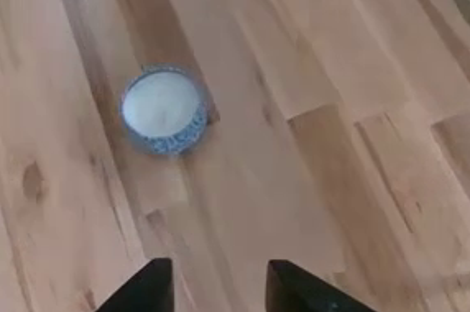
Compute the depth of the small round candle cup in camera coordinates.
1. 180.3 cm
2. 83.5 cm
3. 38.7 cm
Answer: 3
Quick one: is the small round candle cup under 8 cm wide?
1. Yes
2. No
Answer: 1
